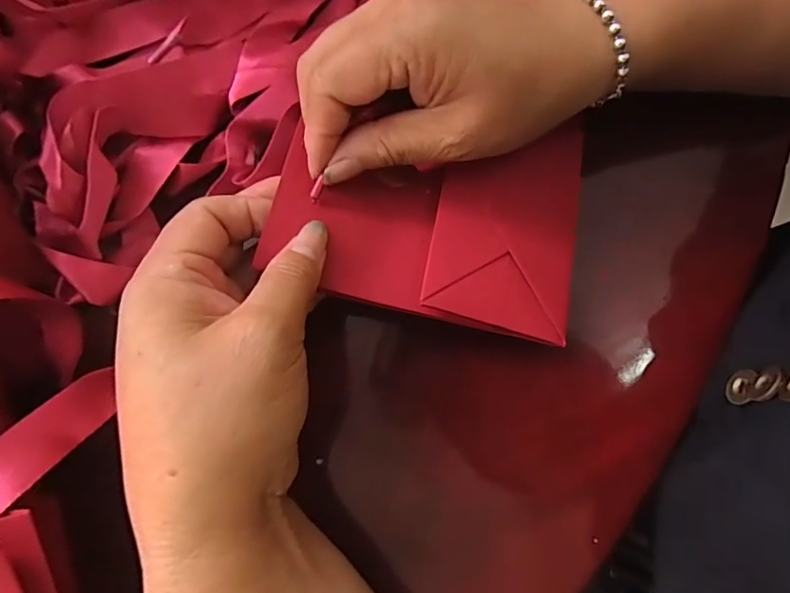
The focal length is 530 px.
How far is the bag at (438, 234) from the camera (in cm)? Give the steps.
Opposite edges: (262, 234), (576, 234)
Actual span ≈ 14.2 cm
Span in the image = 576 - 262 = 314 px
Depth = focal length * actual span / span in the image = 530 * 14.2 / 314 = 24.0 cm
